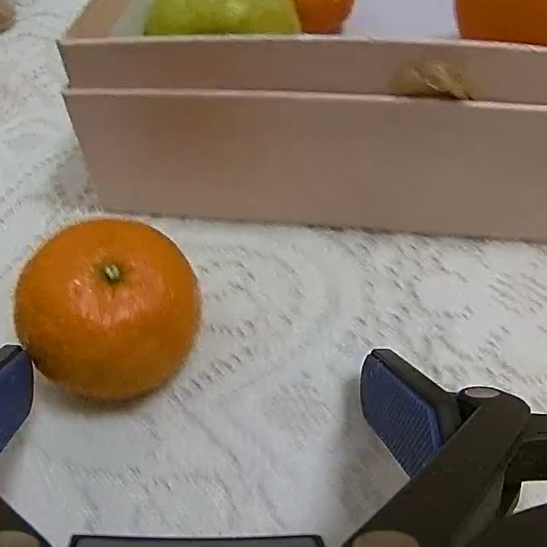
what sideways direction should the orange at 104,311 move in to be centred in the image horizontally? right
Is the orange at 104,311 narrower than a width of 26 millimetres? no
